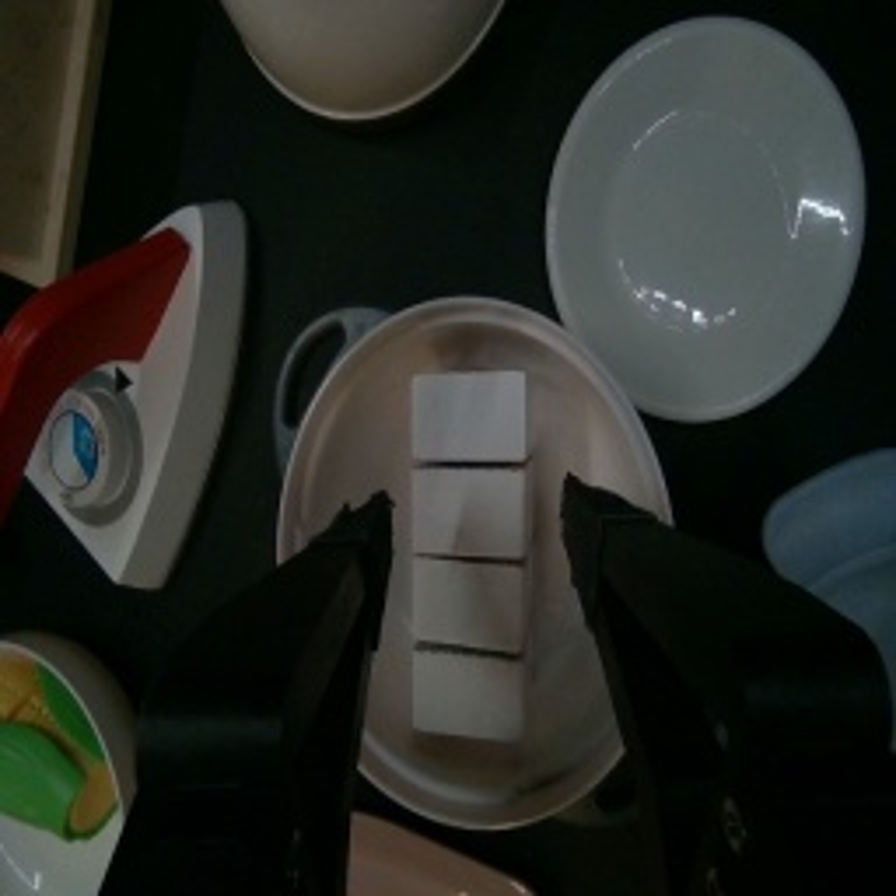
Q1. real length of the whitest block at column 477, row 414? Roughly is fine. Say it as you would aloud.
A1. three centimetres

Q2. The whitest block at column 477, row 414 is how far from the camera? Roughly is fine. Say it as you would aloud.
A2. seventeen centimetres

